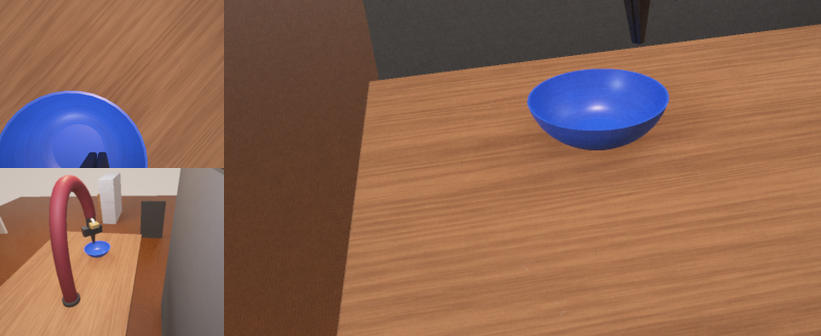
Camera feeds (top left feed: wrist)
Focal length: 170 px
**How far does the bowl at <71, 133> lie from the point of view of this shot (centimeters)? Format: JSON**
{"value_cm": 25.5}

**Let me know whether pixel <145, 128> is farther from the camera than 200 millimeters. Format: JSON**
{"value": true}

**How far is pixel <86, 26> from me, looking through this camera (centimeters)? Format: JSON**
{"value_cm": 25.4}

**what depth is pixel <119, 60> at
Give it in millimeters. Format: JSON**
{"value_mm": 257}

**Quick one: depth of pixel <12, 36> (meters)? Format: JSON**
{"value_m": 0.250}

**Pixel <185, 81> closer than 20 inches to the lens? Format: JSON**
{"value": true}

